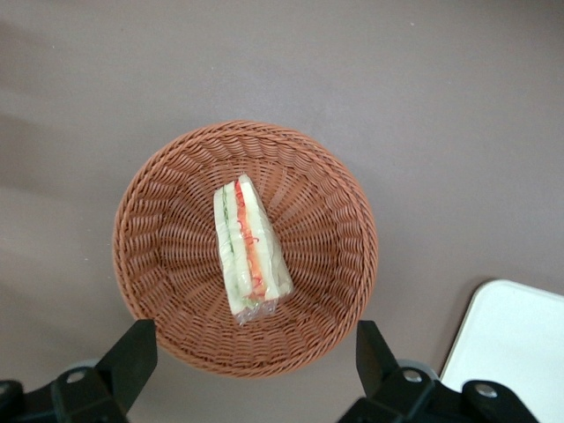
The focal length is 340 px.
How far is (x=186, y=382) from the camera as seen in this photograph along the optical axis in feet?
1.514

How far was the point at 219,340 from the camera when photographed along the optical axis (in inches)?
16.63

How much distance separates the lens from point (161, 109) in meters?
0.404

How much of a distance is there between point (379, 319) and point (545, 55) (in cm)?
37.1

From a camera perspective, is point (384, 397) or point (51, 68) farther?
point (51, 68)

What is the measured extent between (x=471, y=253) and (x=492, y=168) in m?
0.108

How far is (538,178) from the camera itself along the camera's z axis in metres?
0.416

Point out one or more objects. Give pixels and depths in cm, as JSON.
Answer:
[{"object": "sandwich", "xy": [248, 249], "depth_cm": 33.1}]

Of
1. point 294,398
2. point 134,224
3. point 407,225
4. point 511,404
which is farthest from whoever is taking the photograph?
point 294,398

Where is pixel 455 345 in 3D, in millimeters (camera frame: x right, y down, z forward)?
(224, 169, 445)

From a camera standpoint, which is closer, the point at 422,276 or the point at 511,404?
the point at 511,404

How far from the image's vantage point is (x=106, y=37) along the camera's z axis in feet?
1.282

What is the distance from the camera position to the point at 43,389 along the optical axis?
105mm

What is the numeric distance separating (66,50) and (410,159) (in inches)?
16.66

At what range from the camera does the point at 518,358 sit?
0.452 metres

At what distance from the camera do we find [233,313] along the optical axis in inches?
11.97

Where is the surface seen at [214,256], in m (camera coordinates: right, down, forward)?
(-0.085, 0.049, 0.416)

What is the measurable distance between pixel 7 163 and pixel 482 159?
578 millimetres
